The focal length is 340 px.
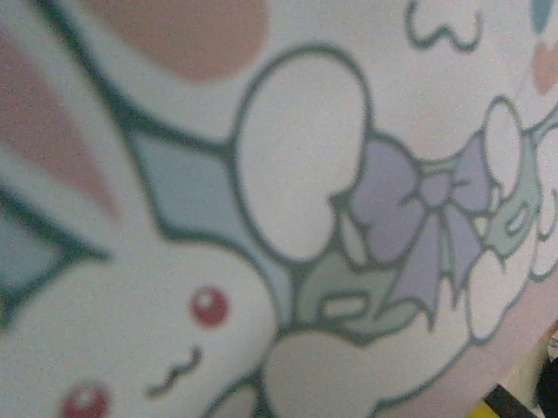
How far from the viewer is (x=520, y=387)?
12.05 inches

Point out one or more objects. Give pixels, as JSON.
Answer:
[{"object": "box", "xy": [288, 192]}]

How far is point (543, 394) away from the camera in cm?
32.6

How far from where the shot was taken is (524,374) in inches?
12.10
